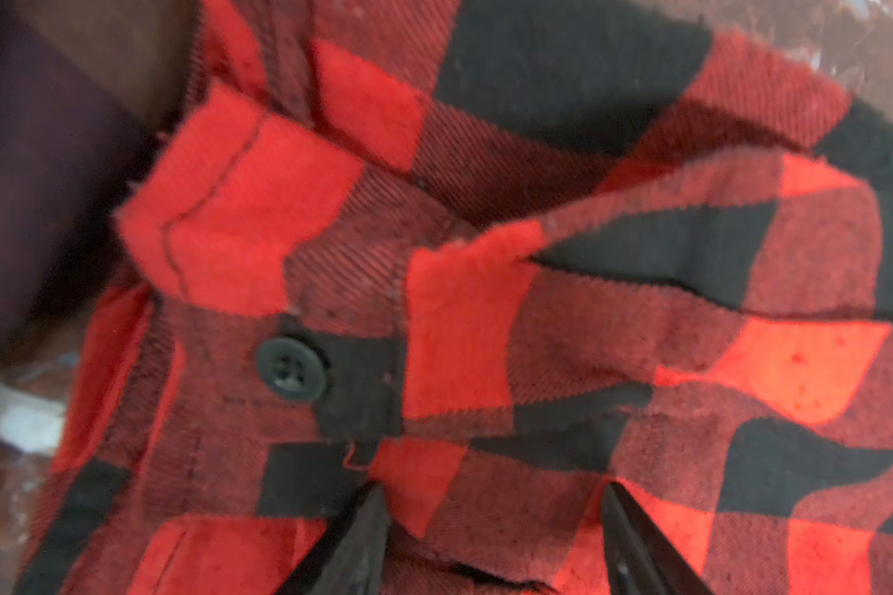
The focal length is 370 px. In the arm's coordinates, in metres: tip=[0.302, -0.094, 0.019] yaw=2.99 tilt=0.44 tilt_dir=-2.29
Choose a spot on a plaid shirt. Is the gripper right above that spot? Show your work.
Plaid shirt: pixel (681, 295)
Where the gripper would land: (490, 508)
Gap right in the picture ~ 0.031 m
Gap up in the picture ~ 0.052 m
Picture right, in the arm's axes = (cos(yaw), sin(yaw)) = (cos(2.99), sin(2.99)) = (-0.989, 0.151)
Picture up, in the arm's axes = (-sin(yaw), cos(yaw)) = (-0.151, -0.989)
Move = gap right * picture right + gap up * picture up = 0.031 * (-0.989, 0.151) + 0.052 * (-0.151, -0.989) = (-0.039, -0.047) m
Goal = tip + move = (0.302, -0.094) + (-0.039, -0.047) = (0.263, -0.141) m
Length of the move = sqrt((-0.039)**2 + (-0.047)**2) = 0.061 m
Lined up (within 0.02 m)? 0.061 >= 0.02, so no
